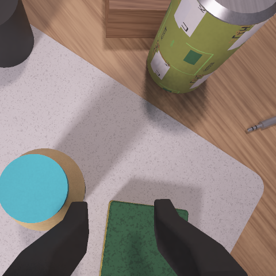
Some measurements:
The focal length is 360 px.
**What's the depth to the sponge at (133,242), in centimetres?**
25.6 cm

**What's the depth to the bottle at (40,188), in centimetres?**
15.5 cm

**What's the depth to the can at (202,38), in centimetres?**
20.1 cm

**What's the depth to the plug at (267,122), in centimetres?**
30.6 cm

